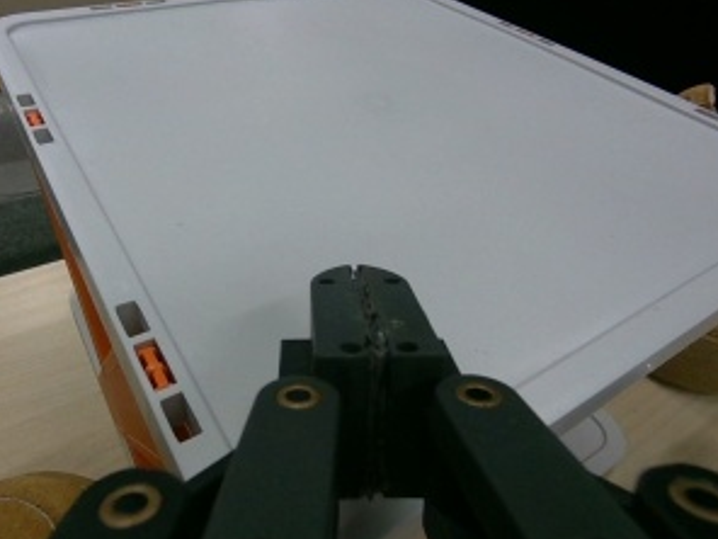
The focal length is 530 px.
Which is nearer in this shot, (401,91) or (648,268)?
(648,268)

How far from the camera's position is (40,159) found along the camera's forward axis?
143 mm

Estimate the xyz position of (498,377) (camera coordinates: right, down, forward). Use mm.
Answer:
(25, 19, 96)

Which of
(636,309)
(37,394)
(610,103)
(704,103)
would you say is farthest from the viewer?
(704,103)

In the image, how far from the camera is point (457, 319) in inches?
4.32

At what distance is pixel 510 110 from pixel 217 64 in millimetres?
120

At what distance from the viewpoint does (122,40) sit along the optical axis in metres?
0.218

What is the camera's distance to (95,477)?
249 mm

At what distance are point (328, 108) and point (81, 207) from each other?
0.100 meters

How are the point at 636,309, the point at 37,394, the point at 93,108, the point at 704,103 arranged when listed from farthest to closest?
the point at 704,103
the point at 37,394
the point at 93,108
the point at 636,309

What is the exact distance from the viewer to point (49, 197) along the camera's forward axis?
14.2 cm

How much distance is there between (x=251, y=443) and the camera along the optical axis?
60mm

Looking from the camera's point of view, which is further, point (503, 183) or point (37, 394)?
point (37, 394)

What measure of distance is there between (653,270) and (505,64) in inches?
5.50

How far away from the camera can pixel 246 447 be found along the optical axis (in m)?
0.059

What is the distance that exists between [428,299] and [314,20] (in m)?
0.204

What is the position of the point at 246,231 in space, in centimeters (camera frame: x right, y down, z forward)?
(-3.0, -1.0, 13.7)

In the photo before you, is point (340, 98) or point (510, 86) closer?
point (340, 98)

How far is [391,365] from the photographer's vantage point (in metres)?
0.076

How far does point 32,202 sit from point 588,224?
1563 mm

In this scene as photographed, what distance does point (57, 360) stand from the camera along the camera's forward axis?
293 mm

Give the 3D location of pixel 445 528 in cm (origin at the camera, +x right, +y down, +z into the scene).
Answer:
(1.1, 3.5, 7.1)

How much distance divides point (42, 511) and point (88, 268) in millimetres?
120
